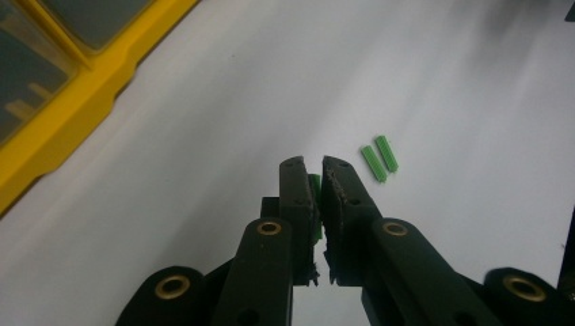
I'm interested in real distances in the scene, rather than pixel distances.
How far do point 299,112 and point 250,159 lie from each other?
0.047m

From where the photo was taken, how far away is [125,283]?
163 mm

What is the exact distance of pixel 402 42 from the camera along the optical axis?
227 millimetres

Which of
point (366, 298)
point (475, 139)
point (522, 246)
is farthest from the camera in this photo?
point (475, 139)

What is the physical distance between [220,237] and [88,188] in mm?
85

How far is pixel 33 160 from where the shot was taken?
0.155 metres

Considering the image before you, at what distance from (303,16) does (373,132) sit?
4.17 inches

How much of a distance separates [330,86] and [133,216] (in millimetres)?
154

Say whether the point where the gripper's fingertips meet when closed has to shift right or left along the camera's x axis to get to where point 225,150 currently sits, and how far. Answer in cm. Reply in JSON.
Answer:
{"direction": "left", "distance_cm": 5.0}

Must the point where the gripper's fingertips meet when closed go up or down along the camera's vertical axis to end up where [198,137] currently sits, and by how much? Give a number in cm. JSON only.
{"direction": "up", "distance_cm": 2.4}

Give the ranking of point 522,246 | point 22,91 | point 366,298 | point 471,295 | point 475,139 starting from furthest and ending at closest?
point 475,139 > point 522,246 > point 22,91 > point 366,298 > point 471,295

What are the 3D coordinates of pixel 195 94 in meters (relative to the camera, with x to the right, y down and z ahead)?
(-0.062, -0.047, 0.200)

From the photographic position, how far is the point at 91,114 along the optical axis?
17.5 cm

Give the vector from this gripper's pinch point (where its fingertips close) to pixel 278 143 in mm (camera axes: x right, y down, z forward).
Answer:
(-16, -21, 81)

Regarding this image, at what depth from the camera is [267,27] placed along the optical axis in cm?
22.1

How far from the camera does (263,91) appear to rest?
205mm

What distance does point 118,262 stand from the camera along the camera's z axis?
0.165 m

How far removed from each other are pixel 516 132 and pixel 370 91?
110 mm

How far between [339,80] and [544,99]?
158 mm

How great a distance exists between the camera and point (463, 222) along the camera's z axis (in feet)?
0.619

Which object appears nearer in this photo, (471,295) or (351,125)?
(471,295)

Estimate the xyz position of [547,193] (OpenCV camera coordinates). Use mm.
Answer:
(177, 21, 199)

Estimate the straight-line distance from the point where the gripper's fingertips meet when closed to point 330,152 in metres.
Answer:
0.086

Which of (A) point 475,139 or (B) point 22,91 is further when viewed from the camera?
(A) point 475,139

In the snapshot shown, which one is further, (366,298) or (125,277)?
(125,277)

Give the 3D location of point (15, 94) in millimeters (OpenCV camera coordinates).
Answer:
(-134, -34, 144)

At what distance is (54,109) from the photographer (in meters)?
0.161
